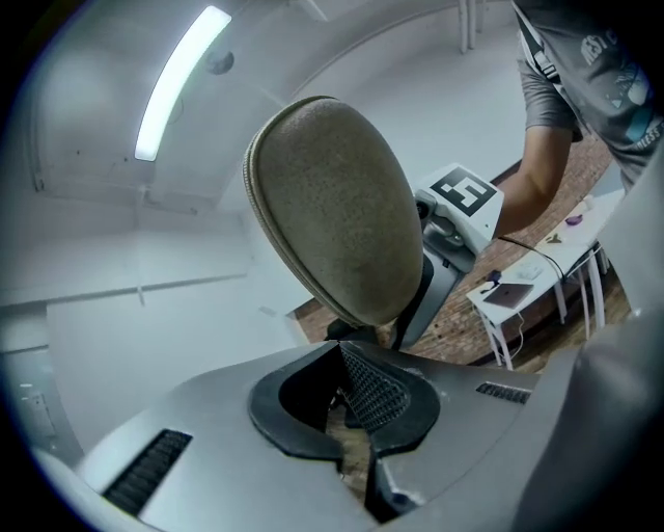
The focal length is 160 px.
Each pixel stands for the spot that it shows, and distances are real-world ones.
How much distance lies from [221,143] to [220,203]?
2.533ft

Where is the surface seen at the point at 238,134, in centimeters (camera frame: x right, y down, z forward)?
(-103.3, -139.1, 122.4)

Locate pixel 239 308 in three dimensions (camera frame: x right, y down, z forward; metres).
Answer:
(-1.110, 0.495, 1.619)

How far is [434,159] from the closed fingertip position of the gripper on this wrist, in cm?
161.2

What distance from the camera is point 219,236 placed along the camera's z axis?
5.845ft

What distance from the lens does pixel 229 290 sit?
5.341 ft

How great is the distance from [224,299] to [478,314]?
8.193 ft

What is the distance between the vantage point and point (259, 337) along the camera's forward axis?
1632 millimetres

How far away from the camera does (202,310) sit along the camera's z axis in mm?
1288

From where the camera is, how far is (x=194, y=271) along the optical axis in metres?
1.359

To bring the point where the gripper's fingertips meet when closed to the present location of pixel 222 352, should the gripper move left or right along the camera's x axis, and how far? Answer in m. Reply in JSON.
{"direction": "left", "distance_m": 1.121}

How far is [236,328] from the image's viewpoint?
1.472 metres

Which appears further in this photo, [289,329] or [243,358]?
[289,329]

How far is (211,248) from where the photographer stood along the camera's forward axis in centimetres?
162.5

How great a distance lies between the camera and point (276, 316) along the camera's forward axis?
186.8 centimetres

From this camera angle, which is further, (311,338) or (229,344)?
(311,338)

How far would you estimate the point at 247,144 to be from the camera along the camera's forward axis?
1385mm

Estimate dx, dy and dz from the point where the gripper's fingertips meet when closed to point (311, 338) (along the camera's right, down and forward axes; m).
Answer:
(-0.308, 0.876, 1.774)

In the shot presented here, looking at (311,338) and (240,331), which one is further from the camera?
(311,338)

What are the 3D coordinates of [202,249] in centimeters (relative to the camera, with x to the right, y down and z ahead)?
(-156.3, -18.2, 153.2)

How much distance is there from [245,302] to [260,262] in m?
0.573

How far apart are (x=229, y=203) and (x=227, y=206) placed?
0.060 m

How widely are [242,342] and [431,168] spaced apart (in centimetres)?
248.6

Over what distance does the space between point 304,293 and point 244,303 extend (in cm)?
75.5

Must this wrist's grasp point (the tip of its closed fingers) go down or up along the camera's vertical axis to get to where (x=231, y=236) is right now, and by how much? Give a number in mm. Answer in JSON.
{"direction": "up", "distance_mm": 455}
